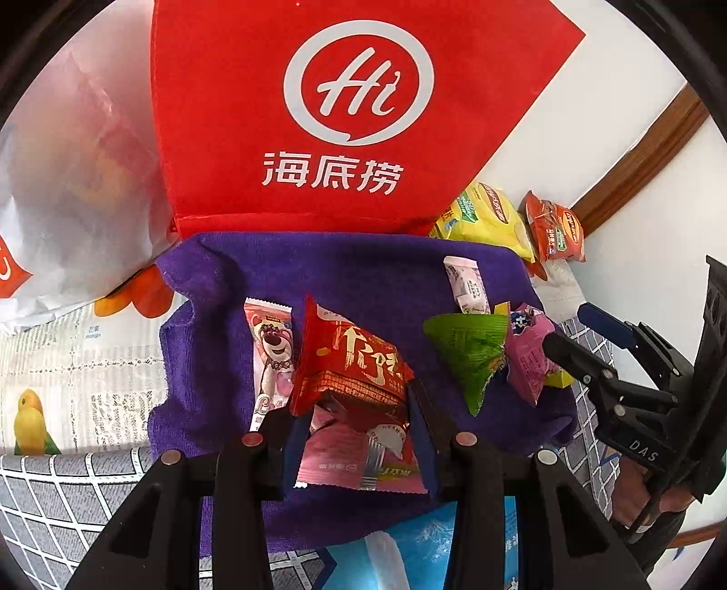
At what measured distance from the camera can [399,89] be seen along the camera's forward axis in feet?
0.388

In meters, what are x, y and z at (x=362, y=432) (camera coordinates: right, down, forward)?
(0.002, 0.058, 0.129)

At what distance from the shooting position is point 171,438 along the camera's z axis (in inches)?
4.38

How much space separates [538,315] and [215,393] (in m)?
0.259

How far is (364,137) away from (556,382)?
26.6 cm

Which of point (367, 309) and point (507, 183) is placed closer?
point (367, 309)

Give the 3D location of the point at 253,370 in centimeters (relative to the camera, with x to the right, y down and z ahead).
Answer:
(-6.6, 3.5, 16.8)

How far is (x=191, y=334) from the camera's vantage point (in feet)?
0.475

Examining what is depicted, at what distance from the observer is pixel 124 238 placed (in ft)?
0.473

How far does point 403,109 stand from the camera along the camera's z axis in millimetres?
131

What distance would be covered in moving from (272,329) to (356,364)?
9.5cm

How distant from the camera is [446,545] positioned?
110 millimetres

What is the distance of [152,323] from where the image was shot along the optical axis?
17.2 cm

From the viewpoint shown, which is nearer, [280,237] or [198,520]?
[198,520]

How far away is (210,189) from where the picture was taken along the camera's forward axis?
15.2 centimetres

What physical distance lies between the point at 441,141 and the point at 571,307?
0.365 metres

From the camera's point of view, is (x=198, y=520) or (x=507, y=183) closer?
(x=198, y=520)
